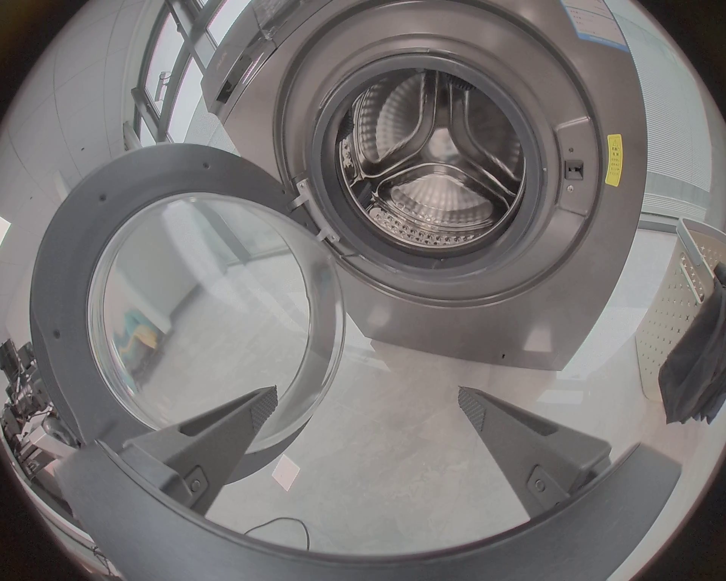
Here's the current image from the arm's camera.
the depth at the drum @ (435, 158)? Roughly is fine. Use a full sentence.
In this image, the depth of the drum @ (435, 158) is roughly 42 cm.
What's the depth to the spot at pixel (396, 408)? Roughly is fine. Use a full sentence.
The camera is separated from the spot at pixel (396, 408) by 47 cm.
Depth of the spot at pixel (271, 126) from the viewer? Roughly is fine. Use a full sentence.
The spot at pixel (271, 126) appears at a camera distance of 23 cm.
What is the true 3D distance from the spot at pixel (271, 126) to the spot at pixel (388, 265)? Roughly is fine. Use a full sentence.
distance from the spot at pixel (271, 126) to the spot at pixel (388, 265) is roughly 31 cm
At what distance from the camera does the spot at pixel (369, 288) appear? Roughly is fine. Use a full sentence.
The distance between the lens and the spot at pixel (369, 288) is 43 cm.
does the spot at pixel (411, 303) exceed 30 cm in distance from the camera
yep
